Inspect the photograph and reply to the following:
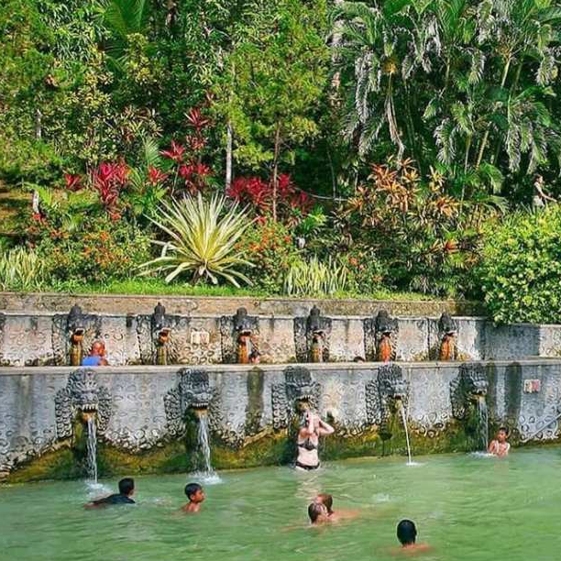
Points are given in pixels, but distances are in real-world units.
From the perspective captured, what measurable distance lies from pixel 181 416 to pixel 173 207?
8.75 m

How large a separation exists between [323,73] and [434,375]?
33.2ft

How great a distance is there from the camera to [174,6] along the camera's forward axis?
2740 centimetres

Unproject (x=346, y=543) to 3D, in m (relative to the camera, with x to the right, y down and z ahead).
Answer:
(0.62, 2.46, 8.99)

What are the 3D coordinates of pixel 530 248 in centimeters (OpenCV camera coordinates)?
(473, -59, 1861)

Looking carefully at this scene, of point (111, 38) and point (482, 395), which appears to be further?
point (111, 38)

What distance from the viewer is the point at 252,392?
43.2 ft

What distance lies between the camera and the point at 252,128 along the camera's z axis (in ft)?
71.9

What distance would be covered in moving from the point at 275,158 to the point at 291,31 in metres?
2.78

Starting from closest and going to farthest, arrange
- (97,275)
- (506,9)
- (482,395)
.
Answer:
(482,395)
(97,275)
(506,9)

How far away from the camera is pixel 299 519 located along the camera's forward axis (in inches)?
393

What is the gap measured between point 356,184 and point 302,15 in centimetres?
447

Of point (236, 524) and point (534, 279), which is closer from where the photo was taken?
point (236, 524)

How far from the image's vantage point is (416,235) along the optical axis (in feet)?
69.0

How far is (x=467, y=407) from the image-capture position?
1486 cm

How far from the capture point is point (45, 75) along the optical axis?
63.3 feet

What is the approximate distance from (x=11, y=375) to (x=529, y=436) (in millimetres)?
8157

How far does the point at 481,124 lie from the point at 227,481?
14.2 meters

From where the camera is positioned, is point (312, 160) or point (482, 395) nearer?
point (482, 395)

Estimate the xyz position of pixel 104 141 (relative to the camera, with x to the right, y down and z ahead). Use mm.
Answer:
(-4056, -3192, 22792)

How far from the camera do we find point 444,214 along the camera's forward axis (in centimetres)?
2096

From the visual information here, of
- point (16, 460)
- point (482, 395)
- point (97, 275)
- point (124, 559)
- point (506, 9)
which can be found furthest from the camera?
point (506, 9)

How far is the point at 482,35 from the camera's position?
22.7m
